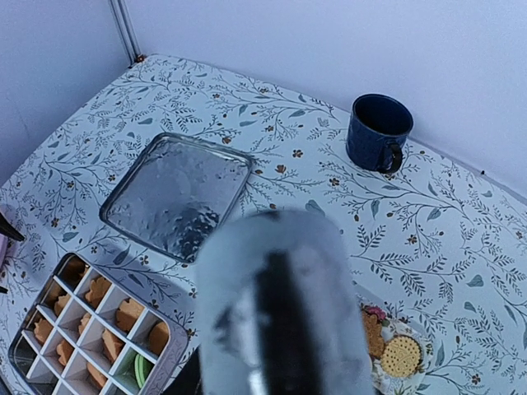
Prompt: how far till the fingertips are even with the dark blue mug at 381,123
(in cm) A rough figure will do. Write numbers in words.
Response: Thirty-four centimetres

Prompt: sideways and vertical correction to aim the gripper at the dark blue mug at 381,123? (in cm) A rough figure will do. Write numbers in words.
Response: Eighteen centimetres to the right; two centimetres up

